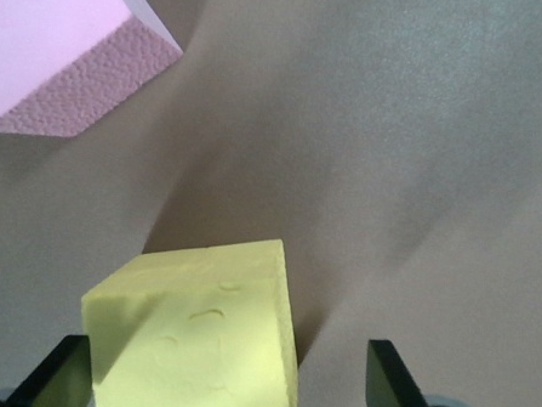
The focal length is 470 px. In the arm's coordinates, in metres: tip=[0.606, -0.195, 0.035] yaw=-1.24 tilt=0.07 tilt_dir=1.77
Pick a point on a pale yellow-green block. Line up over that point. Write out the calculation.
Pale yellow-green block: pixel (189, 329)
Where the gripper would land: (230, 364)
Offset right in the image: about -0.009 m
Offset up in the image: about 0.020 m
Image right, in the arm's axes = (cos(yaw), sin(yaw)) = (cos(-1.24), sin(-1.24)) = (0.325, -0.946)
Image up, in the arm's axes = (-sin(yaw), cos(yaw)) = (0.946, 0.325)
Move = offset right * image right + offset up * image up = -0.009 * (0.325, -0.946) + 0.020 * (0.946, 0.325) = (0.016, 0.015) m
Goal = tip + move = (0.606, -0.195) + (0.016, 0.015) = (0.622, -0.180) m
Length of the move = sqrt(0.016^2 + 0.015^2) = 0.022 m
Lined up already (within 0.02 m)? 0.022 >= 0.02, so no
